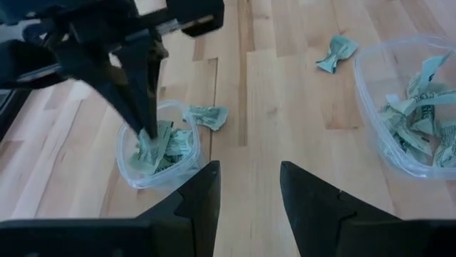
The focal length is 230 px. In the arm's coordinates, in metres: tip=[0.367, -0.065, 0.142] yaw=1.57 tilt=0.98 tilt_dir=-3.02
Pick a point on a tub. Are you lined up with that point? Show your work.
Tub: at (406, 107)
Where the gripper would land if lowered straight down: (267, 232)
Gap right in the picture: about 0.142 m
Gap up in the picture: about 0.093 m
Picture right, in the arm's axes = (cos(yaw), sin(yaw)) = (cos(1.57), sin(1.57)) = (0.001, 1.000)
Picture up, in the arm's axes = (-sin(yaw), cos(yaw)) = (-1.000, 0.001)
Move = gap right * picture right + gap up * picture up = 0.142 * (0.001, 1.000) + 0.093 * (-1.000, 0.001) = (-0.093, 0.142) m
Target = tip + move = (0.367, -0.065) + (-0.093, 0.142) = (0.274, 0.077) m
Distance to move = sqrt((-0.093)^2 + 0.142^2) = 0.170 m
Lined up (within 0.02 m)? 0.170 >= 0.02, so no
